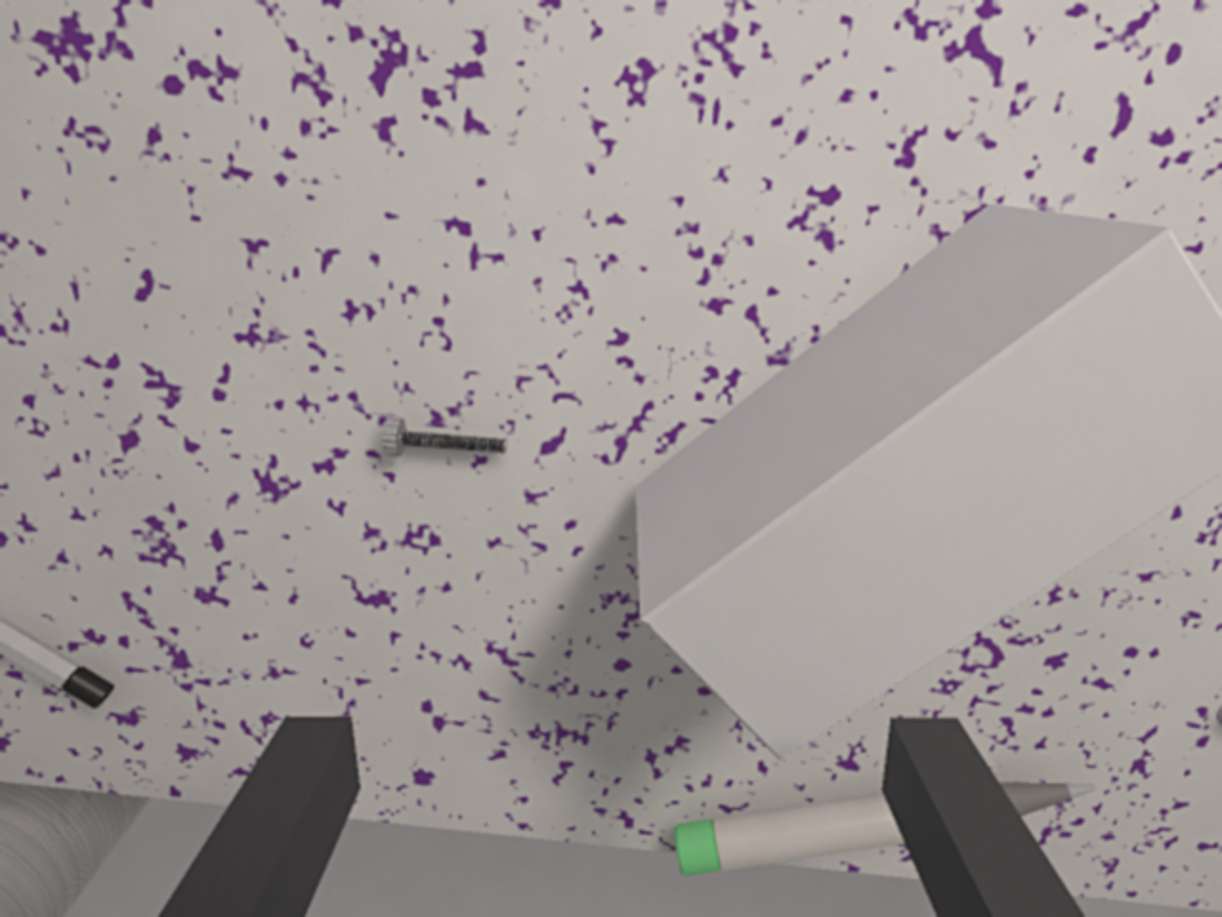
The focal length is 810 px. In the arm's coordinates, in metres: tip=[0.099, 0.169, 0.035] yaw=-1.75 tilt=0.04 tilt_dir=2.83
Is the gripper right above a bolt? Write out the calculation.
Bolt: pixel (434, 440)
Spot straight below the gripper: (621, 504)
Gap right in the picture ≈ -0.055 m
Gap up in the picture ≈ 0.025 m
Picture right, in the arm's axes = (cos(yaw), sin(yaw)) = (cos(-1.75), sin(-1.75)) = (-0.178, -0.984)
Picture up, in the arm's axes = (-sin(yaw), cos(yaw)) = (0.984, -0.178)
Move = gap right × picture right + gap up × picture up = -0.055 × (-0.178, -0.984) + 0.025 × (0.984, -0.178) = (0.034, 0.050) m
New position = tip + move = (0.099, 0.169) + (0.034, 0.050) = (0.133, 0.219) m
Distance to move = √(0.034² + 0.050²) = 0.060 m
Lined up (within 0.02 m)? 0.060 ≥ 0.02, so no
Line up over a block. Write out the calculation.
Block: pixel (932, 465)
Spot straight below the gripper: (621, 504)
Gap right in the picture ≈ 0.064 m
Gap up in the picture ≈ 0.043 m
Picture right, in the arm's axes = (cos(yaw), sin(yaw)) = (cos(-1.75), sin(-1.75)) = (-0.178, -0.984)
Picture up, in the arm's axes = (-sin(yaw), cos(yaw)) = (0.984, -0.178)
Move = gap right × picture right + gap up × picture up = 0.064 × (-0.178, -0.984) + 0.043 × (0.984, -0.178) = (0.031, -0.071) m
New position = tip + move = (0.099, 0.169) + (0.031, -0.071) = (0.130, 0.098) m
Distance to move = √(0.031² + (-0.071)²) = 0.077 m
Lined up already (within 0.02 m)? 0.077 ≥ 0.02, so no
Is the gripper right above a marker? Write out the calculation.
Marker: pixel (820, 830)
Spot straight below the gripper: (621, 504)
Gap right in the picture ≈ 0.069 m
Gap up in the picture ≈ -0.118 m
Picture right, in the arm's axes = (cos(yaw), sin(yaw)) = (cos(-1.75), sin(-1.75)) = (-0.178, -0.984)
Picture up, in the arm's axes = (-sin(yaw), cos(yaw)) = (0.984, -0.178)
Move = gap right × picture right + gap up × picture up = 0.069 × (-0.178, -0.984) + (-0.118) × (0.984, -0.178) = (-0.128, -0.047) m
New position = tip + move = (0.099, 0.169) + (-0.128, -0.047) = (-0.029, 0.122) m
Distance to move = √((-0.128)² + (-0.047)²) = 0.136 m
Lined up (within 0.02 m)? 0.136 ≥ 0.02, so no
